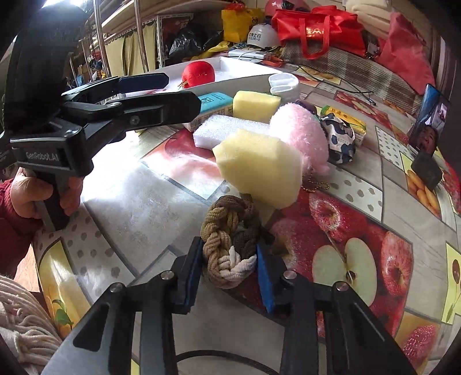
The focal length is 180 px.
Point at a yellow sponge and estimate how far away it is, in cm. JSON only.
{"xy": [260, 164], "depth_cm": 11.1}
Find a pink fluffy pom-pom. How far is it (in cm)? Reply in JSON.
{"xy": [293, 124], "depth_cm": 13.5}
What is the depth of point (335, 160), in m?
0.174
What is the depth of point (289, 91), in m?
0.182
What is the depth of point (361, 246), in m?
0.113
